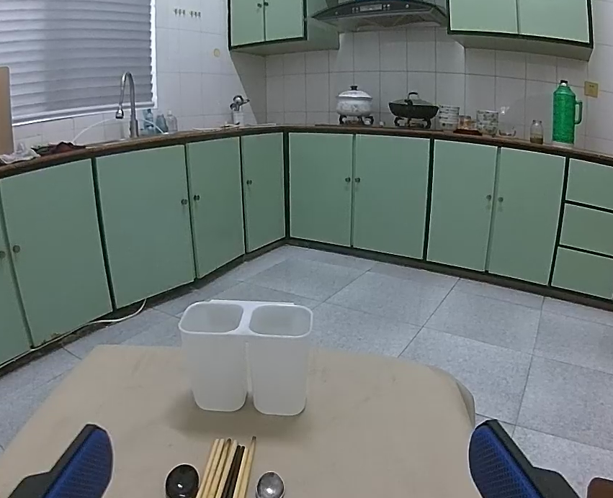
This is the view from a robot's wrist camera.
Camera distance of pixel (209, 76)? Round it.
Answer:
The camera is 281 centimeters from pixel (209, 76).
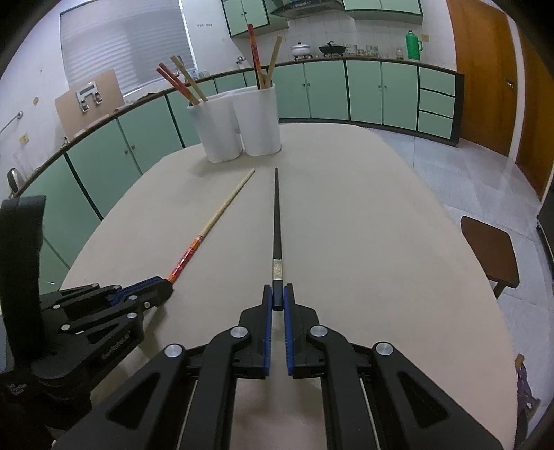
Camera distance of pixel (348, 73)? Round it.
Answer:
The camera is 156 centimeters from pixel (348, 73).
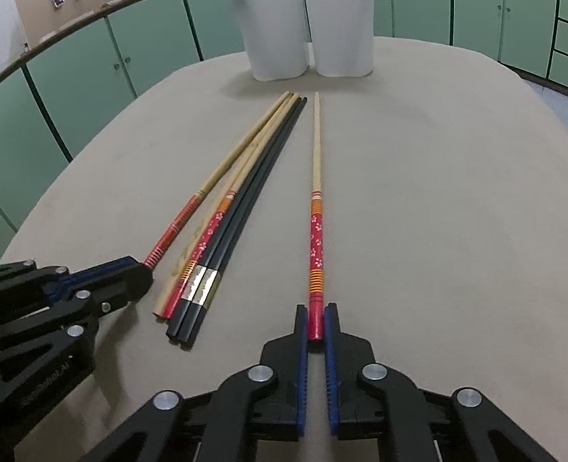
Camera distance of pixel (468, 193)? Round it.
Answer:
The camera is 16 centimeters from pixel (468, 193).
